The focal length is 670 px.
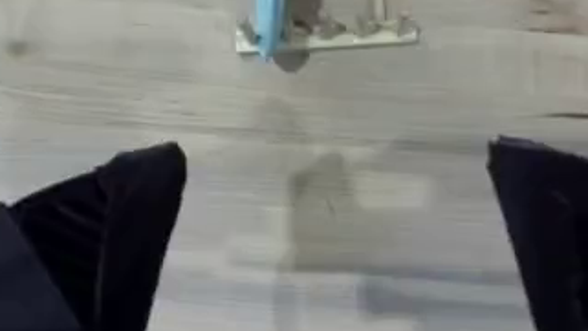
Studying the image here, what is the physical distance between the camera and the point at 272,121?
0.474m

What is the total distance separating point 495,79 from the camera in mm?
464

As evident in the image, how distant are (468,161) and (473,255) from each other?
2.54 inches

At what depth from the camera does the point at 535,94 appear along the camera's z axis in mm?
462

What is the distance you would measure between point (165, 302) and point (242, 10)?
0.212 m

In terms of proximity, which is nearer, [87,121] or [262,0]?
[262,0]

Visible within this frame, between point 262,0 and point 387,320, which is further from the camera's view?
point 387,320

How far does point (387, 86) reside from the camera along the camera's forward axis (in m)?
0.469

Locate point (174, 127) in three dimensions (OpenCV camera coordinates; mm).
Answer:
(-84, -28, 478)

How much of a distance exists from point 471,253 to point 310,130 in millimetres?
140

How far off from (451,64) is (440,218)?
109 millimetres

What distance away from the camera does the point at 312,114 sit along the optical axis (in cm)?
47.2

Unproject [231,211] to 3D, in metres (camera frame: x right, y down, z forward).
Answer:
(-0.043, 0.031, 0.475)

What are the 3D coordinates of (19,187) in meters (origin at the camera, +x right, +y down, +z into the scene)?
(-0.192, 0.015, 0.484)

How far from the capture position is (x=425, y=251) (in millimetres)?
466

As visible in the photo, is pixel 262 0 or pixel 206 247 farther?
pixel 206 247

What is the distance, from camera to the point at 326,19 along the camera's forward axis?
468mm

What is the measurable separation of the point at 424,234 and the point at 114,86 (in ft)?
0.793

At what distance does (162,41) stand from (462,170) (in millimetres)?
232

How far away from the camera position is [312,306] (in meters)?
0.470

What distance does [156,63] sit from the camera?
480 millimetres
